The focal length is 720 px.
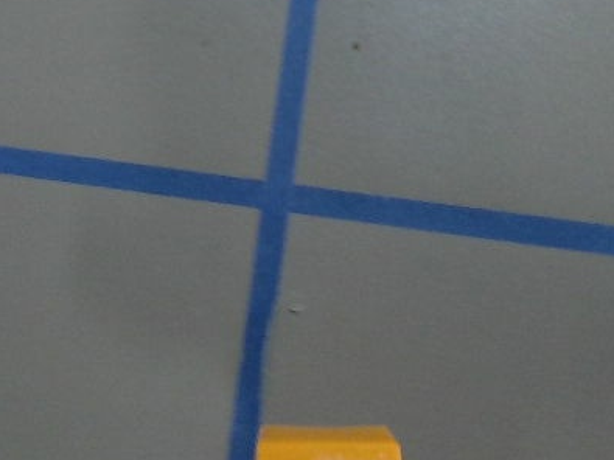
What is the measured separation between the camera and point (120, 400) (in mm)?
247

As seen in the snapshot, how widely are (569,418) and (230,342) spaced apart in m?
0.11

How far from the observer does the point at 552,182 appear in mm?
249

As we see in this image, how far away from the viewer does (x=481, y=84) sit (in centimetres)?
25.2

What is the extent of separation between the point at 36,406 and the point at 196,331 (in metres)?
0.06

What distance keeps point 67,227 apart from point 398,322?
0.396ft

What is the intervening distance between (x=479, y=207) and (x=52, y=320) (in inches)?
6.05

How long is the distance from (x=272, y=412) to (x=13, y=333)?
0.313ft

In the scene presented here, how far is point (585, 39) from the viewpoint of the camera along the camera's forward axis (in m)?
0.25

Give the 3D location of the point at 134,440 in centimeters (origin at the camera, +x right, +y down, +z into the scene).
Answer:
(-5.9, 7.2, 24.6)

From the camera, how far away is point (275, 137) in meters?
0.25

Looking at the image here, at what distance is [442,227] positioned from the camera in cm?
24.9

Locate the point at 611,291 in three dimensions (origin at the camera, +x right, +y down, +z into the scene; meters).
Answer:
(0.101, 0.020, 0.245)

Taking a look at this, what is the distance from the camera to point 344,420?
24.4 cm

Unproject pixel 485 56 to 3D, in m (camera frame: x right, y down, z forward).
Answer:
(0.063, -0.061, 0.253)

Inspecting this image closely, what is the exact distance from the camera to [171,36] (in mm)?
258

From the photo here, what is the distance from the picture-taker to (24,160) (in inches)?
10.06

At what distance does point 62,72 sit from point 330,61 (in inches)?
3.86
